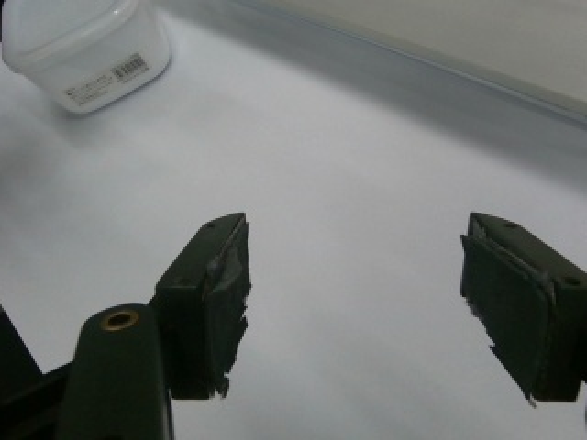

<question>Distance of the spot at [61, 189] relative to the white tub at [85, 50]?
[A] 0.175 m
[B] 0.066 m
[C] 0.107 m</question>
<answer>C</answer>
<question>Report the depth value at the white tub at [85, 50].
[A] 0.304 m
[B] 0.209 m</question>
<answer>A</answer>
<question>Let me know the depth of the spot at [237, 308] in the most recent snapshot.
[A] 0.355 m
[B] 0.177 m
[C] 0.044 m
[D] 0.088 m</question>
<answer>D</answer>
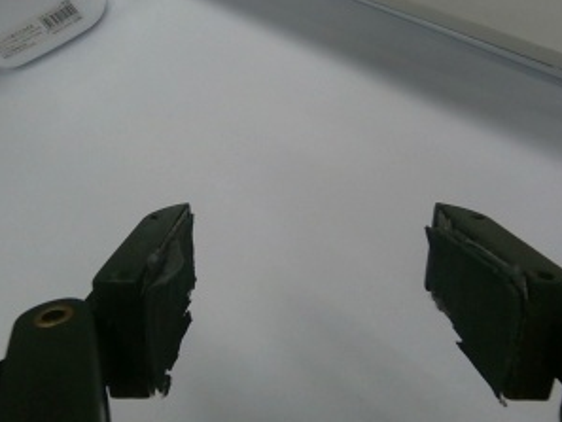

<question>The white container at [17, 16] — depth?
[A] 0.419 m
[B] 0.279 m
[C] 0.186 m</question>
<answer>B</answer>
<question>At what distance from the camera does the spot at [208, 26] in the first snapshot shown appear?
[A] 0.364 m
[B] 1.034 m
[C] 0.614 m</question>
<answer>A</answer>
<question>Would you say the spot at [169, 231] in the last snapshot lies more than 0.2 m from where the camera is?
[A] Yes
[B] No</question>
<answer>B</answer>
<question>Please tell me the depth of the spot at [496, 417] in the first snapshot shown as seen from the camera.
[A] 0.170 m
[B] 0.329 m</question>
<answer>A</answer>
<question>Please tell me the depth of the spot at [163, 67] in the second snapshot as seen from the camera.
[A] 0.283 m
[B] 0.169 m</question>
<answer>A</answer>
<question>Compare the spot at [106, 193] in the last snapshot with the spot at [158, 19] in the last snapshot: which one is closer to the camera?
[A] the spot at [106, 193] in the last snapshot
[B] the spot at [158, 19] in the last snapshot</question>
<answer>A</answer>
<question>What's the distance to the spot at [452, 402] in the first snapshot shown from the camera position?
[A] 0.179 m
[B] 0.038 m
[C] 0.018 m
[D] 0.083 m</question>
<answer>A</answer>
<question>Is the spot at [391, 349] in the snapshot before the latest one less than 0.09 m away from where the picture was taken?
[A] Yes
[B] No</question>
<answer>B</answer>
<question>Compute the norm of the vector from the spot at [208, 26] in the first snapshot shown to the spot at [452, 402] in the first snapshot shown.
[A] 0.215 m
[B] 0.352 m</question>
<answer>B</answer>
